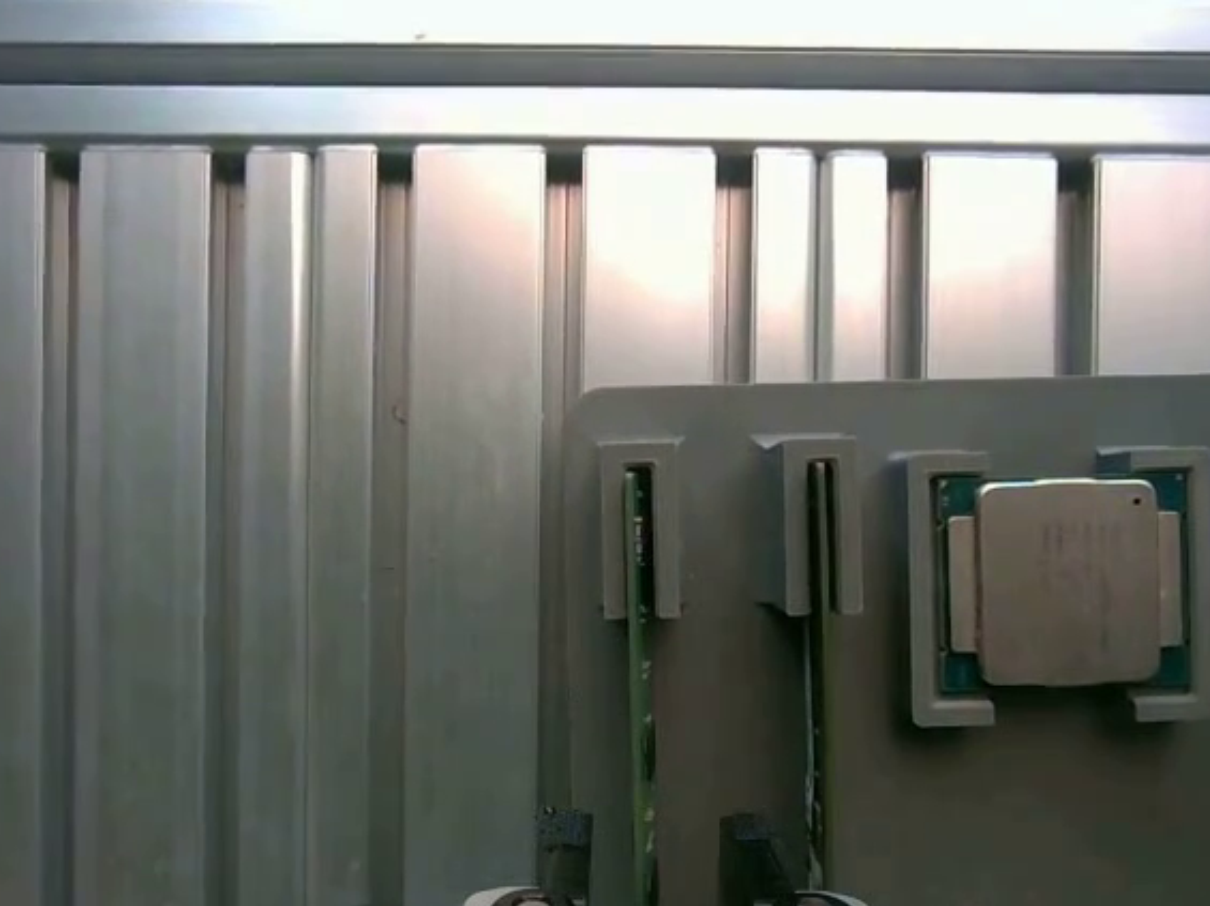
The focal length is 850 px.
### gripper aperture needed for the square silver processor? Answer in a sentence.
That'd be about 3.8 cm.

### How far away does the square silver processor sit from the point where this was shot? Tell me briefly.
About 17.4 cm.

